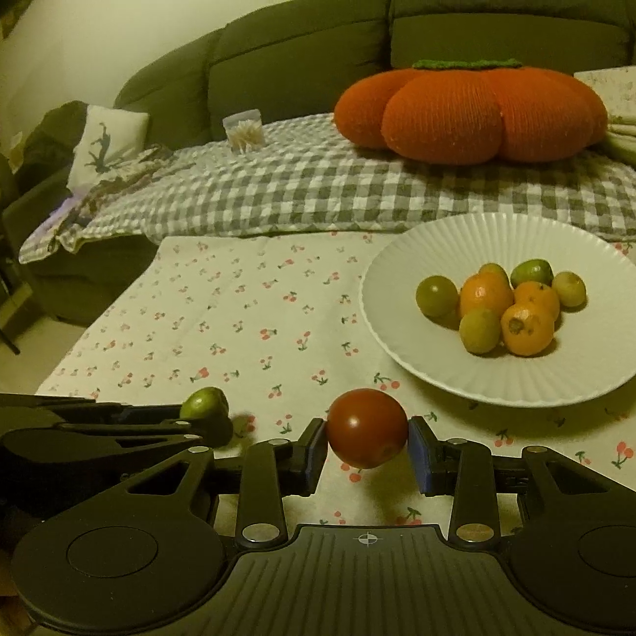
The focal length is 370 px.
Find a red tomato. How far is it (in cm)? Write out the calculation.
Position in the image: (367, 427)
Opposite edges: (348, 391), (384, 462)
Size in the image = sqrt((384 - 348)**2 + (462 - 391)**2) = 80 px
Physical size ~ 3.1 cm
Distance = focal length * physical size / size in the image = 370 * 3.1 / 80 = 14.3 cm
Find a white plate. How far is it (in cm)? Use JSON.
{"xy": [606, 341], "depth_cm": 19.9}
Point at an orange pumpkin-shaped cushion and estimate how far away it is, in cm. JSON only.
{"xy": [456, 115], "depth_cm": 29.8}
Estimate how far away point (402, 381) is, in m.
0.235
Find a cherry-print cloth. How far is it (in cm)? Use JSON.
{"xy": [261, 319], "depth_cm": 30.7}
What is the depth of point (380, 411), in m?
0.135
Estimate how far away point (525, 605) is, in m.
0.038
